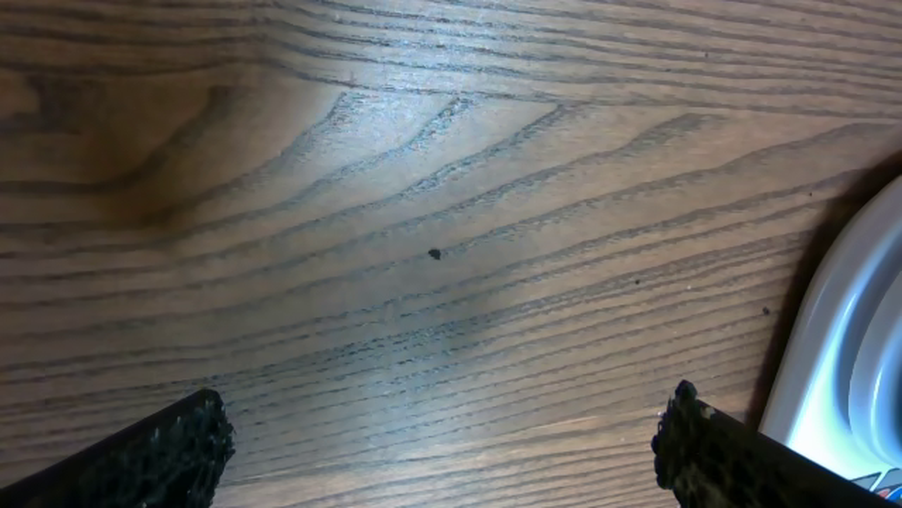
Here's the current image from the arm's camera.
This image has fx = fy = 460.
fingertip-to-white scale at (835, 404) lateral offset: 7 inches right
the white scale depth along approach from the fingertips: 3 inches
